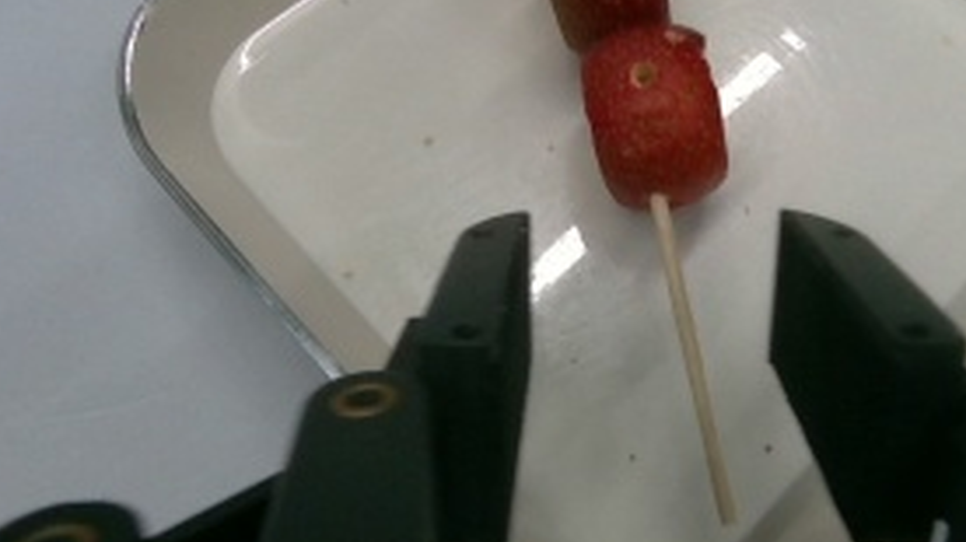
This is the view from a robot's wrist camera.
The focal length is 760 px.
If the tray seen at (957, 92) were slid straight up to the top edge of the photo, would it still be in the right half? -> yes
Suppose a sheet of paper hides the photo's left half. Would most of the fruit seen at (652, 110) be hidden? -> no
